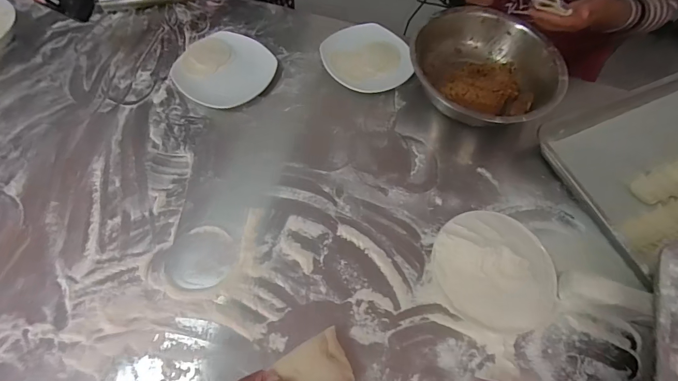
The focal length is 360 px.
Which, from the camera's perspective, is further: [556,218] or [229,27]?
[229,27]

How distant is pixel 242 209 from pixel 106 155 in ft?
0.88

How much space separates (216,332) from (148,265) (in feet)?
0.49

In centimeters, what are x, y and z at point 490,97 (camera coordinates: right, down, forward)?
(27.2, -16.7, 65.4)

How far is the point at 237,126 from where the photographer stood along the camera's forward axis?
677 mm

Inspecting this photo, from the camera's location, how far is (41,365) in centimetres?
48.3

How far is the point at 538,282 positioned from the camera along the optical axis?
50.7 centimetres

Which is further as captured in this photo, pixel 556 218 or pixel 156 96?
pixel 156 96

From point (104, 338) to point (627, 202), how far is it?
0.86 meters

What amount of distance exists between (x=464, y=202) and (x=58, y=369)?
0.64m

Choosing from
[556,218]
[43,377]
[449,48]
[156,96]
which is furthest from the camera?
[449,48]

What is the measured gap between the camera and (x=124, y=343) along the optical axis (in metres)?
0.50

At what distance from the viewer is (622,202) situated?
0.63 meters

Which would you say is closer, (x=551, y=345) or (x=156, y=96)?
(x=551, y=345)

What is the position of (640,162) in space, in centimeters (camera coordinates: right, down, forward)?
(55.3, -5.1, 66.5)

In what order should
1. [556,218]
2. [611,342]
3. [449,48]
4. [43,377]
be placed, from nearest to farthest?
[43,377], [611,342], [556,218], [449,48]

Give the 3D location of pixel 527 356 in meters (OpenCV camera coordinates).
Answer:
(0.271, 0.240, 0.523)

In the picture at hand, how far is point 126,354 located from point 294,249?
0.27m

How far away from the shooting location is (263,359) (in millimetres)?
493

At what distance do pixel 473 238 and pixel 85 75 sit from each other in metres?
0.78

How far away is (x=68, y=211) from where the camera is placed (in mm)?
582

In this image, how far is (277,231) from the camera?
0.58m

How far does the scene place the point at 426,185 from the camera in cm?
63.7
